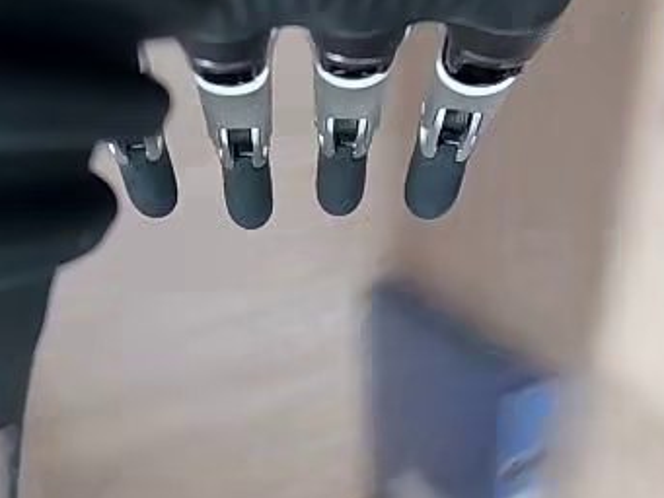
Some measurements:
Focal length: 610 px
What's the depth to the spot at x=407, y=22? Answer: Looks like 0.097 meters.
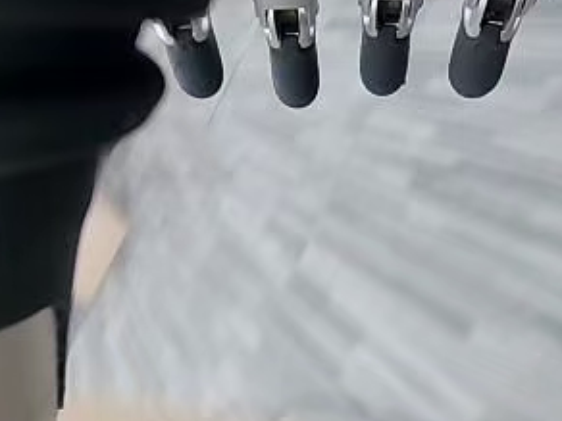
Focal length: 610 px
What's the depth to the spot at x=385, y=233? Answer: Looks like 1.200 meters.
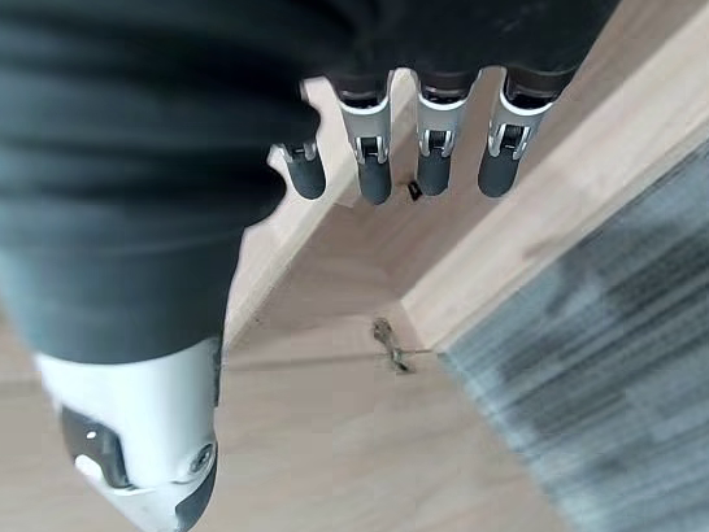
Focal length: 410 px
What's the depth to the spot at x=623, y=313? Answer: Looks like 0.572 meters.
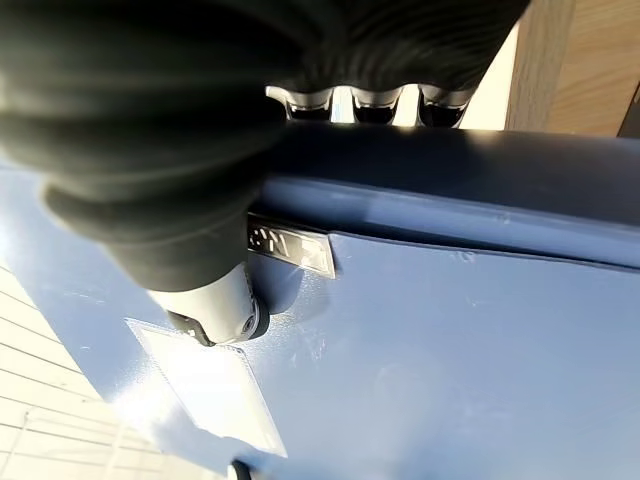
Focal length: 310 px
What's the depth to the spot at x=611, y=218? Answer: Looks like 0.069 meters.
